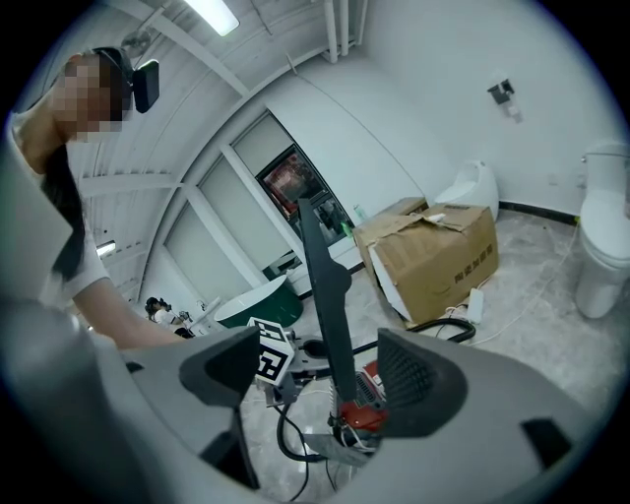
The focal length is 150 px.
the spot at pixel (421, 207) compared to the cardboard box @ (432, 251), nearer	cardboard box @ (432, 251)
range to the spot at pixel (257, 216) (m)	2.01
distance camera to the spot at pixel (370, 206) (m)	1.63
farther from camera (the spot at pixel (271, 275) vs the spot at pixel (241, 308))	spot at pixel (271, 275)
measured depth of the spot at pixel (364, 283) (m)	1.61
